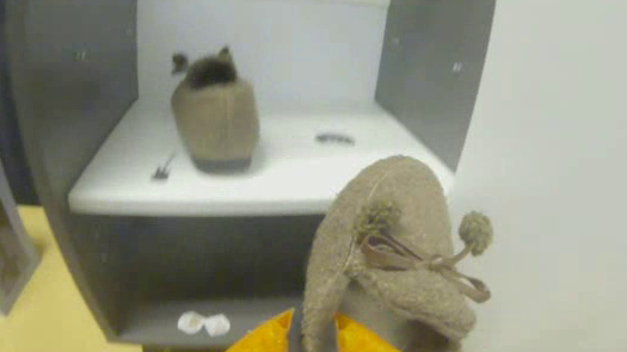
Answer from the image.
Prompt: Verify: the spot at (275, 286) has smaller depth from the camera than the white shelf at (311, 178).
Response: No

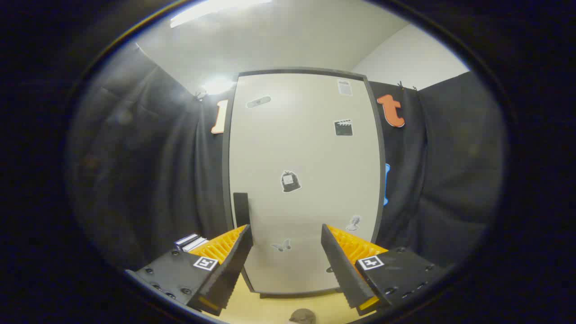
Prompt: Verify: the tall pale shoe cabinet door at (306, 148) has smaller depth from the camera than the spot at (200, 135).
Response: Yes

